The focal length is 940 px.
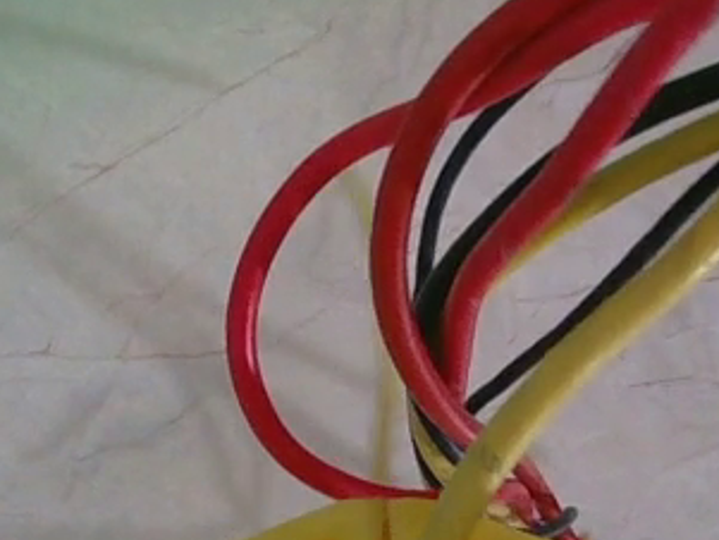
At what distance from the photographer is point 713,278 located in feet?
0.74

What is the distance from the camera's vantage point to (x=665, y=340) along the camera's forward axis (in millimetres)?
221

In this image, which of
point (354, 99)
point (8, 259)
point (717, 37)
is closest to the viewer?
point (8, 259)

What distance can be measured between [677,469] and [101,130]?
0.15m

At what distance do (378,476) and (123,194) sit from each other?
0.263 ft

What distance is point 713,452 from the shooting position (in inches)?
8.66

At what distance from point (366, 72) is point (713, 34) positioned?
9.5 centimetres

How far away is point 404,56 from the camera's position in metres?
0.22

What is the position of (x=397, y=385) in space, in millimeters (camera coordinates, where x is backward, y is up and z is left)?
(-205, -25, -8)

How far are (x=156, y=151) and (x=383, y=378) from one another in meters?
0.07

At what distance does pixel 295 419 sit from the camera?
0.653 ft

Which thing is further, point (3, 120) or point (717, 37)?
point (717, 37)

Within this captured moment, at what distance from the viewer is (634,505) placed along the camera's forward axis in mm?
214

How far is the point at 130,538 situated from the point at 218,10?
11.3 centimetres

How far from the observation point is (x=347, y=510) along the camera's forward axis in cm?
8.8

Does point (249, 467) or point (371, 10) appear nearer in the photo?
point (249, 467)

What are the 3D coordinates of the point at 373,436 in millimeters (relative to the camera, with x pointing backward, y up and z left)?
(-203, -35, -3)

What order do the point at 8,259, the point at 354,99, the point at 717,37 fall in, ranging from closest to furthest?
the point at 8,259
the point at 354,99
the point at 717,37

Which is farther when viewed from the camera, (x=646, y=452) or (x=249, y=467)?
(x=646, y=452)

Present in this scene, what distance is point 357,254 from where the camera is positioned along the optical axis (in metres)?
0.21

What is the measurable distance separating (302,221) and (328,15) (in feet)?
0.16

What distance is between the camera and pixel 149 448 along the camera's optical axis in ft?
0.63

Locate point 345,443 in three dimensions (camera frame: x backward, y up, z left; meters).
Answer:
(-0.201, -0.036, 0.003)
